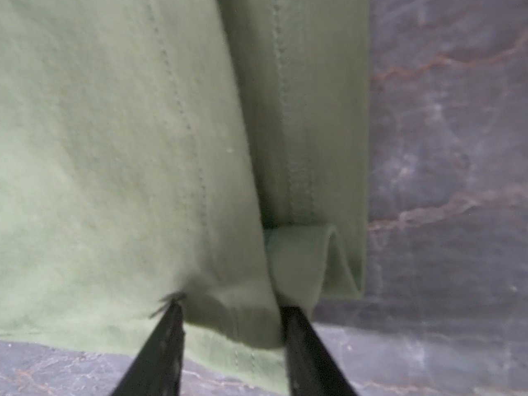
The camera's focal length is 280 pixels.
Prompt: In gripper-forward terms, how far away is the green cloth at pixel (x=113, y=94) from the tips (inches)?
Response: 0.4

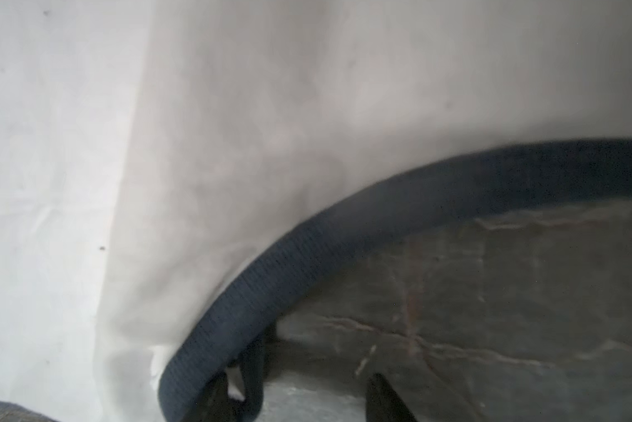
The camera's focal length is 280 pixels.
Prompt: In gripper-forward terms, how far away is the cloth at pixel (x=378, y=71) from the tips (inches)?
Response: 0.7

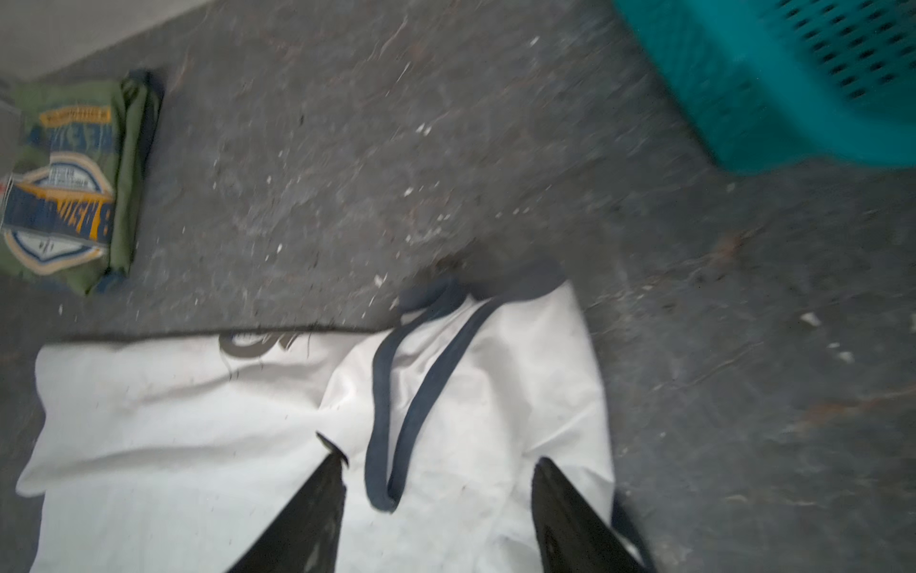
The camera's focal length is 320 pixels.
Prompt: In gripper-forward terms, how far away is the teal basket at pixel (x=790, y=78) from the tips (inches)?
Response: 3.3

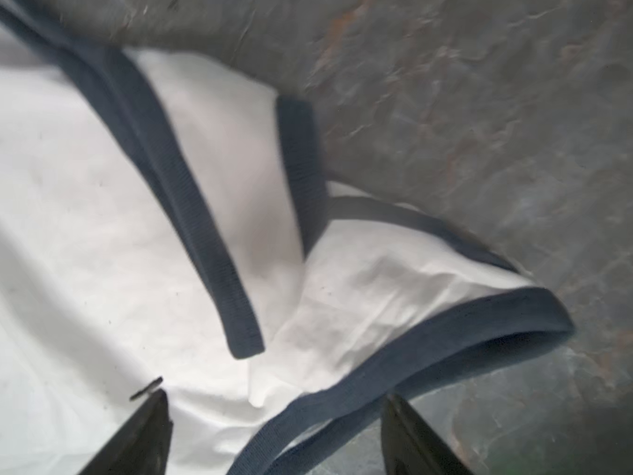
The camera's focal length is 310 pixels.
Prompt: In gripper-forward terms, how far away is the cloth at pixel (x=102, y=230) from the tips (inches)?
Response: 4.5

